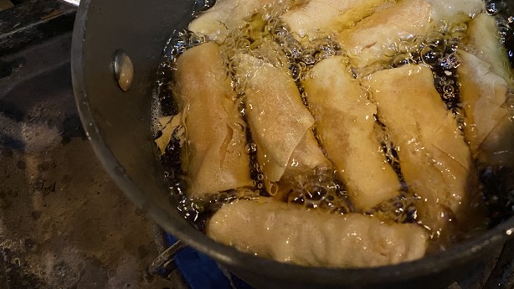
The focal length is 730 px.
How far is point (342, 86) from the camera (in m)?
0.374
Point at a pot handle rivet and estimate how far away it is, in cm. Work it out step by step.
Pixel: (123, 69)
Edges: (120, 49), (125, 90)
Apparent size = sqrt((125 - 120)**2 + (90 - 49)**2) = 41 px
Real size ~ 2.1 cm
Distance = focal length * real size / apparent size = 730 * 2.1 / 41 = 37.4 cm
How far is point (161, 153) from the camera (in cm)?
38.3
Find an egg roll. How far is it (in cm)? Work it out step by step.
Pixel: (314, 234)
Edges: (208, 223), (424, 248)
Apparent size = sqrt((424 - 208)**2 + (248 - 223)**2) = 217 px
Real size ~ 9.6 cm
Distance = focal length * real size / apparent size = 730 * 9.6 / 217 = 32.3 cm
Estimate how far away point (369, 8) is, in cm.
41.7
